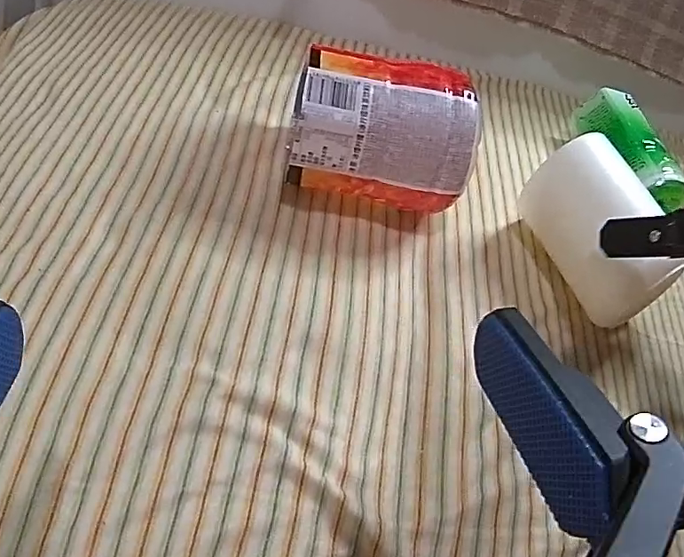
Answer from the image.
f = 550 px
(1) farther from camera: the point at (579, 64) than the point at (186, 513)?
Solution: Yes
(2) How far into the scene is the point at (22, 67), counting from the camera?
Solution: The camera is separated from the point at (22, 67) by 30.8 centimetres.
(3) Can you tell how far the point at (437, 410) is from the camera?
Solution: The point at (437, 410) has a depth from the camera of 25.3 centimetres.
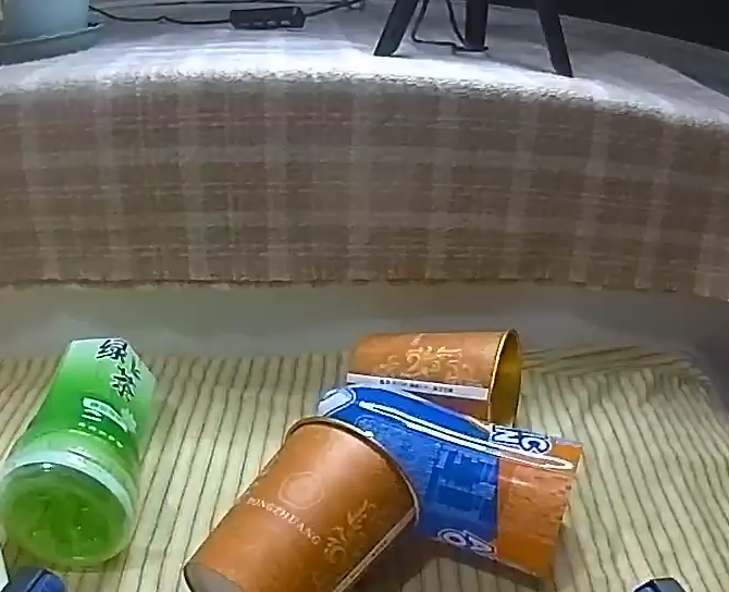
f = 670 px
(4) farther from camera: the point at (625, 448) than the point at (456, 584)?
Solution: Yes
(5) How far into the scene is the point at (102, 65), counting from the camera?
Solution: The camera is separated from the point at (102, 65) by 37.1 centimetres.
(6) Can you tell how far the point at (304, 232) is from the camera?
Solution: The point at (304, 232) has a depth from the camera of 39.9 centimetres.
